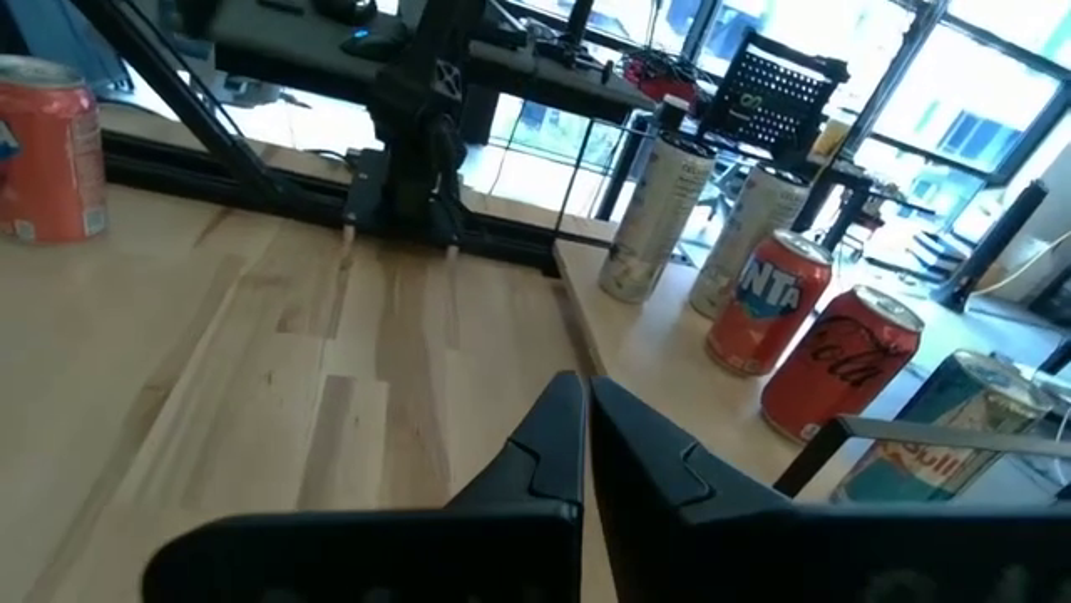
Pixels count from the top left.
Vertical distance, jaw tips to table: 22 cm.
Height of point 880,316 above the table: 17 cm.
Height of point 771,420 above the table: 6 cm.
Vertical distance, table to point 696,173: 19 cm.
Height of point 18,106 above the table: 10 cm.
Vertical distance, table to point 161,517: 0 cm.
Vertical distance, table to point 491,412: 0 cm.
